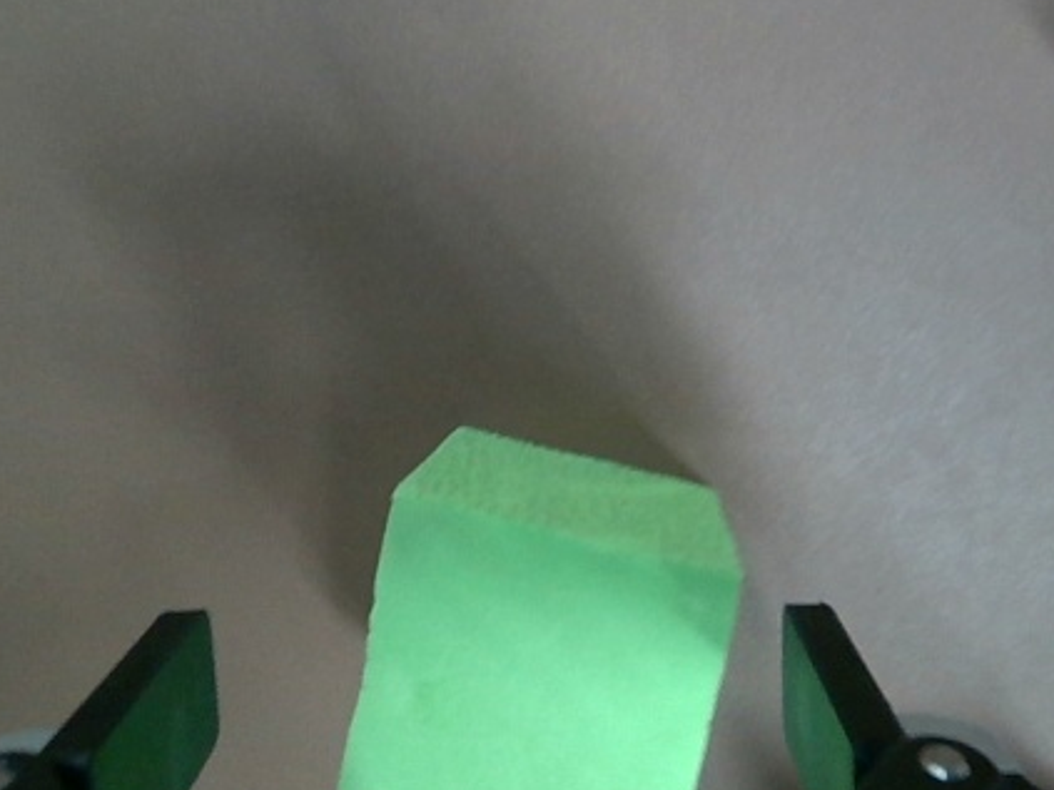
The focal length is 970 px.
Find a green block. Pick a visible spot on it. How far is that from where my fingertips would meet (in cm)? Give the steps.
Where the fingertips would meet: pixel (500, 619), depth ≈ 16.4 cm
Green block: pixel (554, 589), depth ≈ 16.0 cm
Forward = object depth − fingertip depth = 16.0 − 16.4 = -0.4 cm
Right of the fingertips ≈ 0.9 cm
Down from the fingertips ≈ -0.6 cm
Distance = √(forward² + right² + down²) = √((-0.4)² + 0.9² + (-0.6)²) = 1.2 cm
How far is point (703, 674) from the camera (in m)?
0.159
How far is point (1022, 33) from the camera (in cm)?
20.8
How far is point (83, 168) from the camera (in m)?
0.225
